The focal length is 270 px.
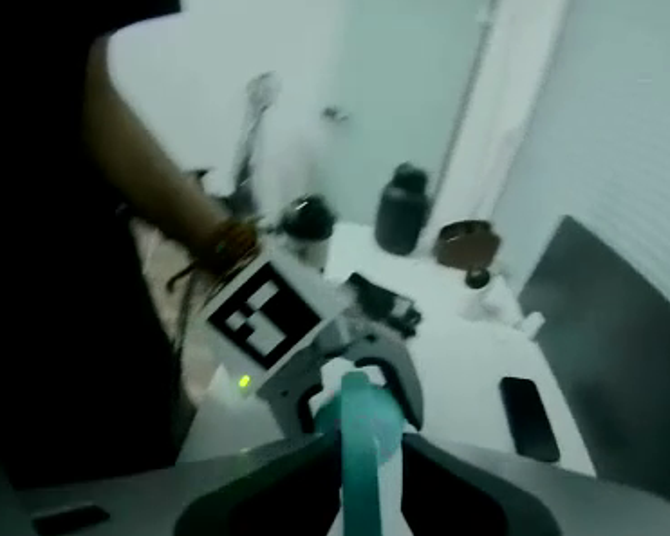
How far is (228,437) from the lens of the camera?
10.90 inches

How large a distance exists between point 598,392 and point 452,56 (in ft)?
5.899

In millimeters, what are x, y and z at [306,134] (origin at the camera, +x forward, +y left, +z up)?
(1865, 214, 944)

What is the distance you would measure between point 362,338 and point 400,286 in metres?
0.416

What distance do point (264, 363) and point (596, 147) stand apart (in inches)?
27.43

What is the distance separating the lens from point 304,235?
14.92 inches

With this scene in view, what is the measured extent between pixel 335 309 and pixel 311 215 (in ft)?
0.770

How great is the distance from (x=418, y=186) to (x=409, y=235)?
0.402 ft

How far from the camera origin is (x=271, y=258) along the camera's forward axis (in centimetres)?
14.6

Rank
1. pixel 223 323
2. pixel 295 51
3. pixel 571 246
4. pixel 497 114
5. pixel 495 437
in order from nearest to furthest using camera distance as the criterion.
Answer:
pixel 223 323, pixel 495 437, pixel 571 246, pixel 497 114, pixel 295 51

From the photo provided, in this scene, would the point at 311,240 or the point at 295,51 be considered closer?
the point at 311,240

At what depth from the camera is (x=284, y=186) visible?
2.099 metres

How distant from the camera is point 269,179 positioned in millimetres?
2102

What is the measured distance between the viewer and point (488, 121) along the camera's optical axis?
1.234 m

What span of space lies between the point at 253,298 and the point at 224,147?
228.5 cm

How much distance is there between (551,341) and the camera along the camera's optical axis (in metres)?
0.409

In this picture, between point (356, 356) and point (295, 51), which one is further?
point (295, 51)

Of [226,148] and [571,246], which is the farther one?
[226,148]

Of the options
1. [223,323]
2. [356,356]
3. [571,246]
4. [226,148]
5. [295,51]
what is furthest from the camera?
[226,148]

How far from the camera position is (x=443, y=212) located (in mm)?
1559

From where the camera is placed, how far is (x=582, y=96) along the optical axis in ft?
1.428

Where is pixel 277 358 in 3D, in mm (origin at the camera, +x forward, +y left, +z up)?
(155, 35, -53)

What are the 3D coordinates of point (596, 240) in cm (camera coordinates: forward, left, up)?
(33.9, -43.3, 5.9)
